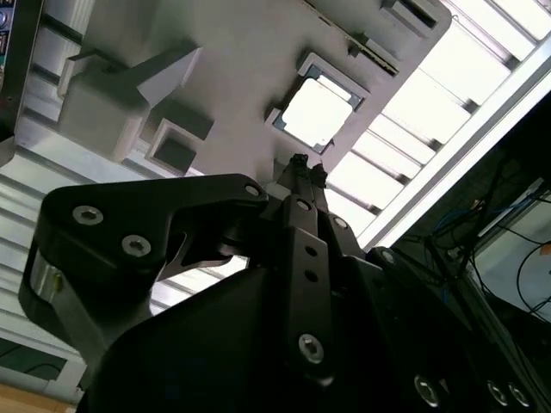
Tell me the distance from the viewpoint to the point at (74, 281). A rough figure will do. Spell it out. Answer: Seven centimetres
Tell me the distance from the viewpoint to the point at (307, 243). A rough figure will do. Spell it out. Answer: Ten centimetres
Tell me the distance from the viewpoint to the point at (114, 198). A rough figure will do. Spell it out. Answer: Eight centimetres
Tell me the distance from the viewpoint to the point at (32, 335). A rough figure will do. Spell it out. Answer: Forty-four centimetres
